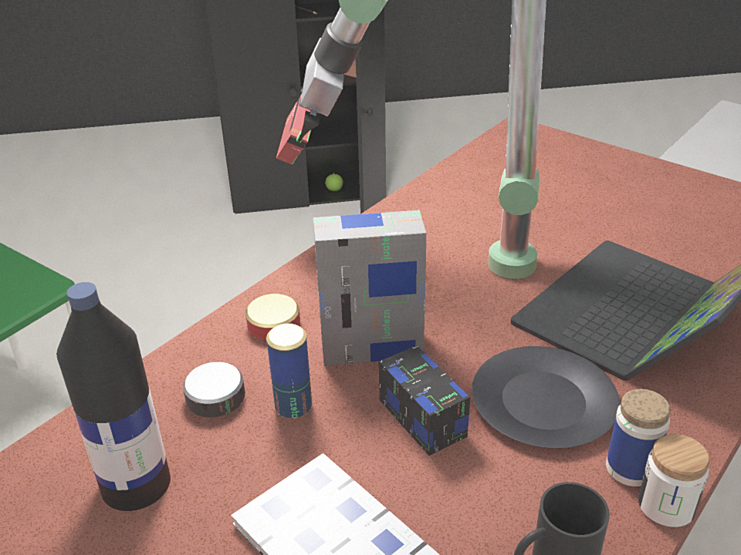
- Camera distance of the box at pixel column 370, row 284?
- 115.2 centimeters.
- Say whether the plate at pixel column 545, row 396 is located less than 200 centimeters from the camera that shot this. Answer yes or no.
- Yes.
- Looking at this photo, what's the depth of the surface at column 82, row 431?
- 95.4 centimeters.
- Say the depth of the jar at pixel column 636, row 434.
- 97.9 centimeters.
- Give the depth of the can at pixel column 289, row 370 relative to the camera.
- 108.6 centimeters.
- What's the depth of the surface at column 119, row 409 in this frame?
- 92.5 centimeters.
